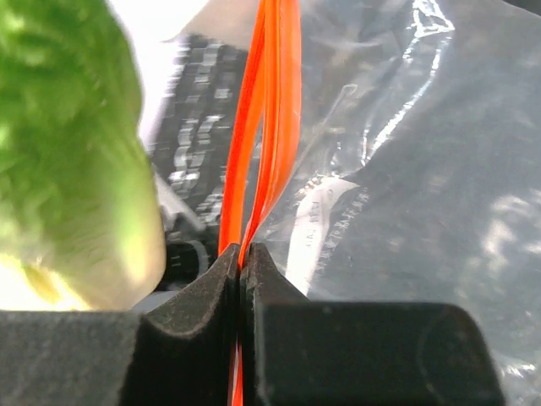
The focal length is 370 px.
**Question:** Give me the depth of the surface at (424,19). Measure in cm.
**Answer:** 35.0 cm

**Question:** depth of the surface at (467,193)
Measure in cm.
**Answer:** 31.2 cm

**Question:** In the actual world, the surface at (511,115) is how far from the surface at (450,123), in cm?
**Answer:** 4.6 cm

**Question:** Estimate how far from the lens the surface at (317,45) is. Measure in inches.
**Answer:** 17.2 in

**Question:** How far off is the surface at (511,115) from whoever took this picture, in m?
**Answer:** 0.294 m

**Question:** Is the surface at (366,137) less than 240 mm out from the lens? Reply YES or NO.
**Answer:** NO

